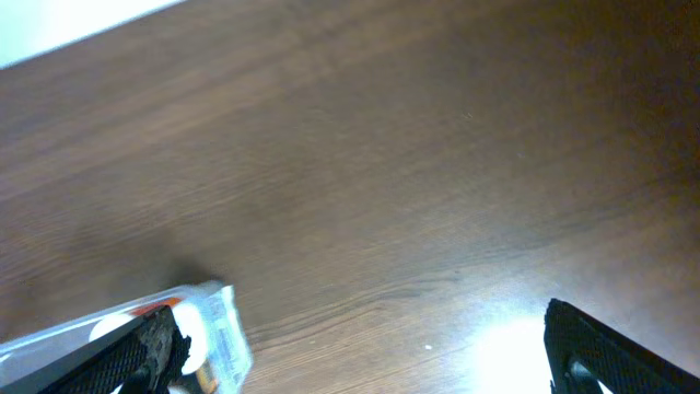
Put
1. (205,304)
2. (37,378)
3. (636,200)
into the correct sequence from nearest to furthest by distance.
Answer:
(37,378)
(205,304)
(636,200)

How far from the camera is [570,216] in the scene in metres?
0.401

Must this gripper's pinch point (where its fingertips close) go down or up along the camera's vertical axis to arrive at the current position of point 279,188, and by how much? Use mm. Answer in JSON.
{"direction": "up", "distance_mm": 43}

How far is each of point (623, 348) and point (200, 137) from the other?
42.0cm

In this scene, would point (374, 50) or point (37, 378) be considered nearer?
point (37, 378)

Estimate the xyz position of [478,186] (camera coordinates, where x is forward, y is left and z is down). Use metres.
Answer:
(0.404, -0.150, -0.010)

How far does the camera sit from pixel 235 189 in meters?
0.407

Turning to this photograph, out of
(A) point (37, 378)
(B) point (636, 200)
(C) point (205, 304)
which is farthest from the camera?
(B) point (636, 200)

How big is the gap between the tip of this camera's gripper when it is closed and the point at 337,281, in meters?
0.314

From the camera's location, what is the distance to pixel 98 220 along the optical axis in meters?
0.408

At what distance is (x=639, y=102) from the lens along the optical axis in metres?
0.404

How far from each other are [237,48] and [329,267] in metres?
0.276

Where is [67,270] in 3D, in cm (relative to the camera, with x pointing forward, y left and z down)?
(40.7, 32.4, 8.7)

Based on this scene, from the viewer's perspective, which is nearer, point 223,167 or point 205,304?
point 205,304

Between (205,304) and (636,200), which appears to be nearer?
(205,304)

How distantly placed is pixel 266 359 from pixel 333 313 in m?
0.092

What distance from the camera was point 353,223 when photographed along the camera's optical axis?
0.404m

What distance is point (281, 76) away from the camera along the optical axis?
1.349ft

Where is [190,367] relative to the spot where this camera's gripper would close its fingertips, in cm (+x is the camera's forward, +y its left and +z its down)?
(20.9, 13.4, 11.3)

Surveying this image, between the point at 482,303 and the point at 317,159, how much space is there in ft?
0.816

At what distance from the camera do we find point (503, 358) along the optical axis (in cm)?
39.8

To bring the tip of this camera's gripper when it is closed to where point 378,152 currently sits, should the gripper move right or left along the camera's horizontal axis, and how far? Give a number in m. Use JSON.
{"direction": "right", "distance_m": 0.037}

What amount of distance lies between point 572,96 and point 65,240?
61.1 centimetres

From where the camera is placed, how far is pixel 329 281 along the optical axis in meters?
0.403

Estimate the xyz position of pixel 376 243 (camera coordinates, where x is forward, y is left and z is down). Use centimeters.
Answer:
(40.3, -3.4, 5.4)

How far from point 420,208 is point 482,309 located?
5.26 inches

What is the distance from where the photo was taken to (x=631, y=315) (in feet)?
1.304
